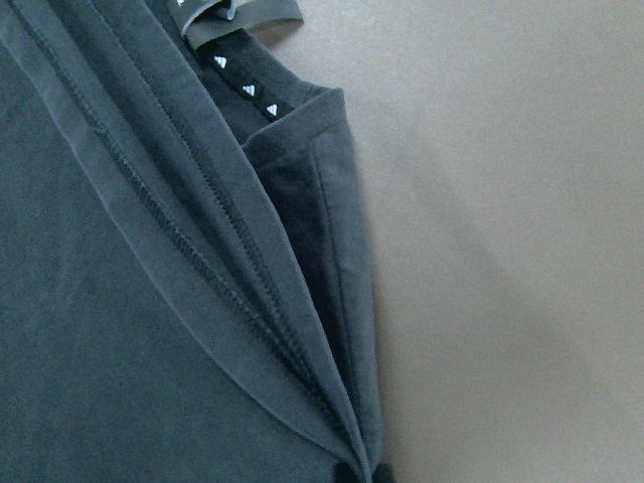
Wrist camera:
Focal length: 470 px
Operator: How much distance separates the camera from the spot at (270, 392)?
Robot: 19.2 centimeters.
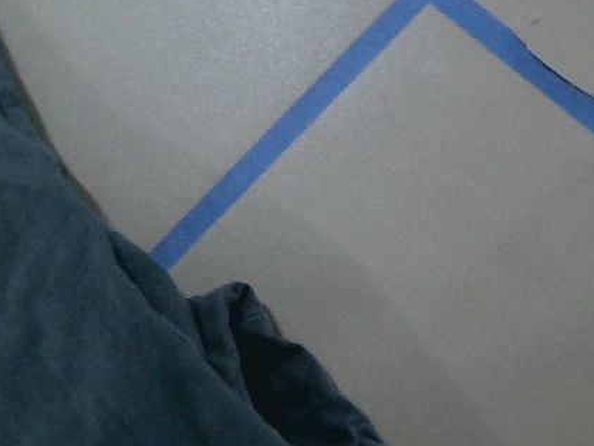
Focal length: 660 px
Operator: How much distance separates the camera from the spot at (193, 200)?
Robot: 23.8 centimeters.
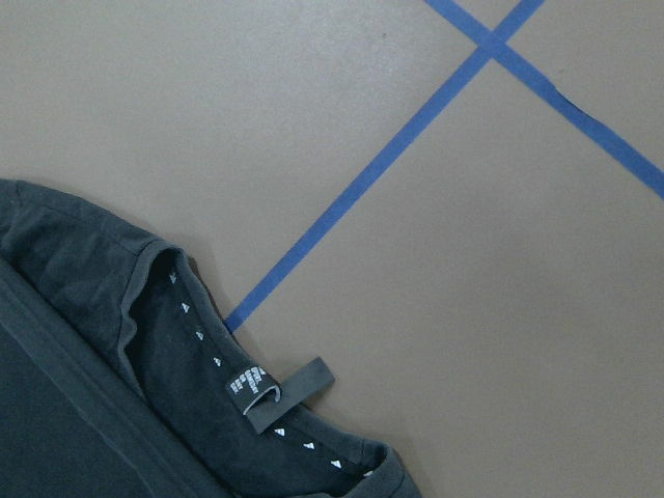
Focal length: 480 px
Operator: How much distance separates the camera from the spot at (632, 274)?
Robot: 24.4 centimeters.
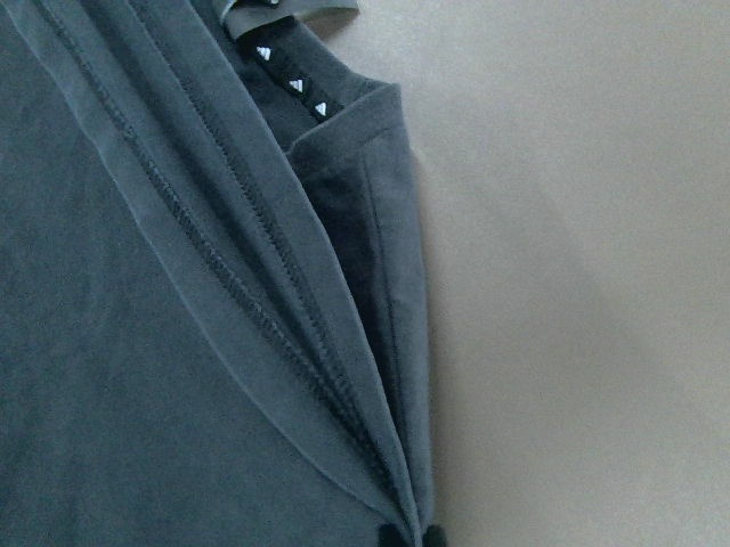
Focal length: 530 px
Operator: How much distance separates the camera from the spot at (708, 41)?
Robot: 20.3 centimeters.
